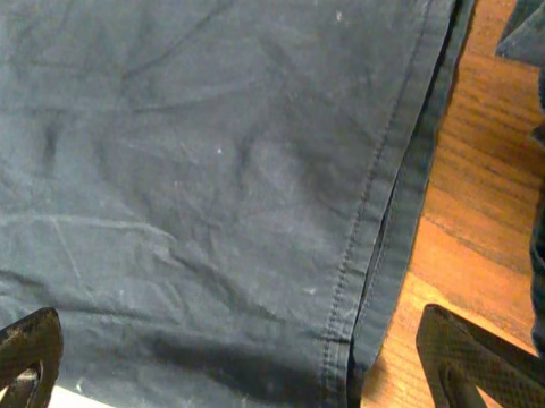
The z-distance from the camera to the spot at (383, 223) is 191 mm.
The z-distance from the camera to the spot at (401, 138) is 189 mm.
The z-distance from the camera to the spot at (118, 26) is 221 mm.
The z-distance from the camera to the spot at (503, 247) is 180 mm.
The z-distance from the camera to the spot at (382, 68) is 191 mm.
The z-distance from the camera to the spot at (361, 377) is 191 mm.
